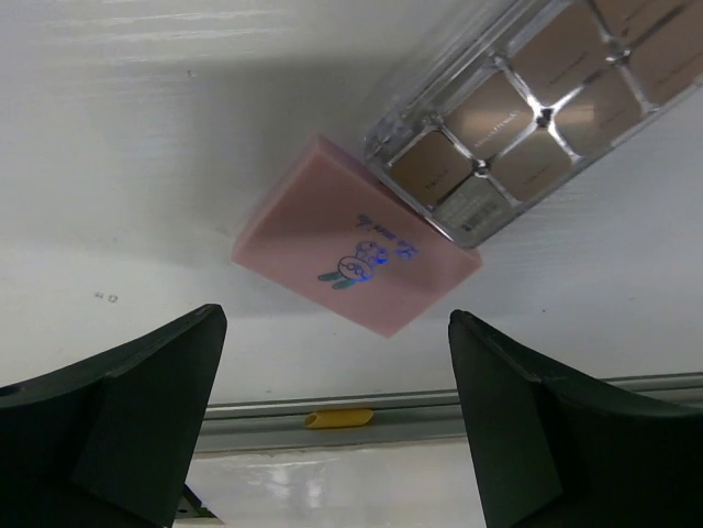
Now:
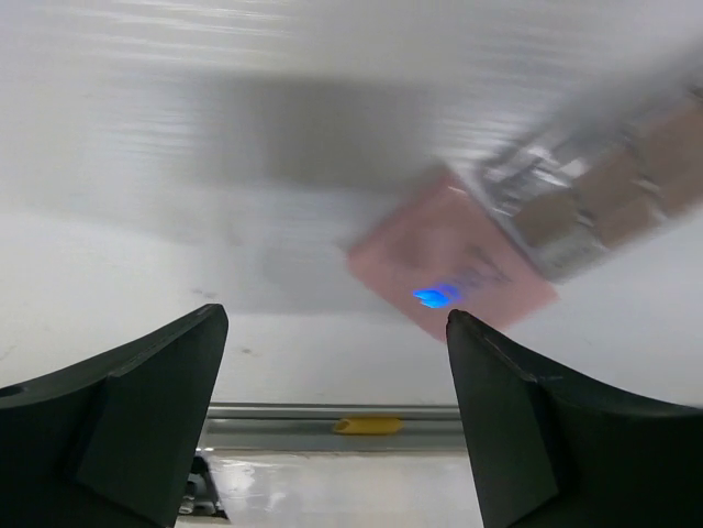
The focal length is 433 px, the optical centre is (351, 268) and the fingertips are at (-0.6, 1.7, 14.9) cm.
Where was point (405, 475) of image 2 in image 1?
[376, 468]
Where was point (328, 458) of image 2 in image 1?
[295, 454]
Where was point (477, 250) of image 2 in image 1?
[367, 220]
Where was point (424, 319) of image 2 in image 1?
[343, 307]
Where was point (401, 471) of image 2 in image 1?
[371, 463]
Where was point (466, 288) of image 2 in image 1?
[373, 266]
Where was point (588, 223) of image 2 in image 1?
[485, 174]
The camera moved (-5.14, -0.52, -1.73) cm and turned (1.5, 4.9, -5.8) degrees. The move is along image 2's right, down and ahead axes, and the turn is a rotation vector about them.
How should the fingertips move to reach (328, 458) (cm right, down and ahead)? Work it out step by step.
Match in image 1: (295, 454)
Lens distortion: small
With the camera's turn undone = (295, 454) rotated by (-1.5, -4.9, 5.8) degrees = (236, 462)
Disparity in x = 236 - 328 = -92 px
Pixels from centre = 236 - 351 = -115 px
Depth = (focal length · move right - pixels from centre · move ahead) / disparity = (433 · (-5.14) - (-115) · (-1.73)) / (-92) = (-2225.62 - 198.95) / (-92) = -2424.57 / (-92) = 26.4 cm
Right of the camera = (x - centre x) · depth / focal length = (328 - 351) · 26.4 / 433 = -1.4 cm
Down from the camera = (y - centre y) · depth / focal length = (458 - 268) · 26.4 / 433 = 11.6 cm
Offset = (right, down, depth) - fingertips = (-1.4, 11.6, 26.4) - (-0.6, 1.7, 14.9) = (-0.8, 9.9, 11.5) cm
Would closing now pinch that exact spot? no
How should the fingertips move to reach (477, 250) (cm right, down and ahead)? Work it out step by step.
Match in image 1: (367, 220)
Lens distortion: small
With the camera's turn undone = (367, 220) rotated by (-1.5, -4.9, 5.8) degrees = (334, 231)
Disparity in x = 334 - 477 = -143 px
Pixels from centre = 334 - 351 = -17 px
Depth = (focal length · move right - pixels from centre · move ahead) / disparity = (433 · (-5.14) - (-17) · (-1.73)) / (-143) = (-2225.62 - 29.41) / (-143) = -2255.03 / (-143) = 15.8 cm
Right of the camera = (x - centre x) · depth / focal length = (477 - 351) · 15.8 / 433 = 4.6 cm
Down from the camera = (y - centre y) · depth / focal length = (250 - 268) · 15.8 / 433 = -0.7 cm
Offset = (right, down, depth) - fingertips = (4.6, -0.7, 15.8) - (-0.6, 1.7, 14.9) = (5.2, -2.4, 0.9) cm
Would closing now pinch that exact spot? no
